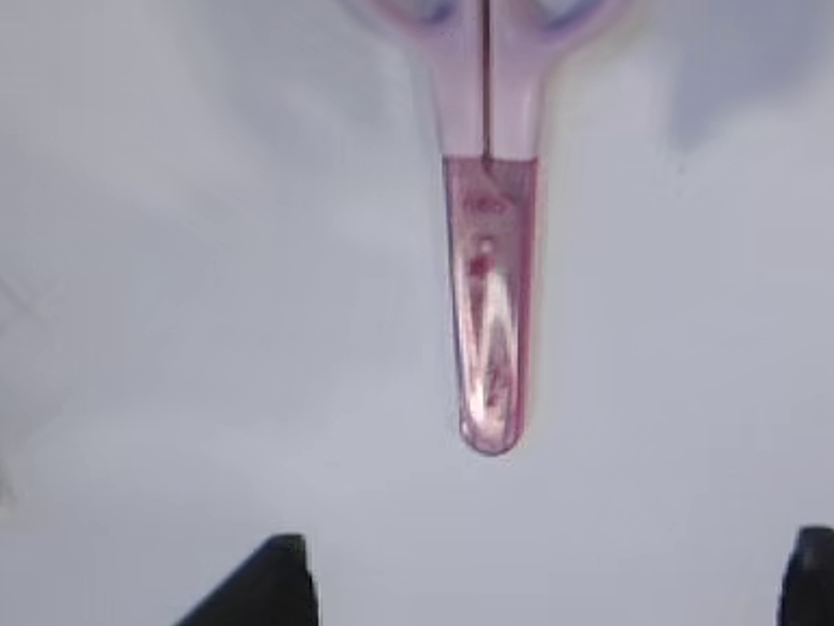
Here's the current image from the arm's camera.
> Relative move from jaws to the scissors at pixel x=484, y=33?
Left: 0.9 centimetres / up: 4.4 centimetres / forward: 10.0 centimetres.
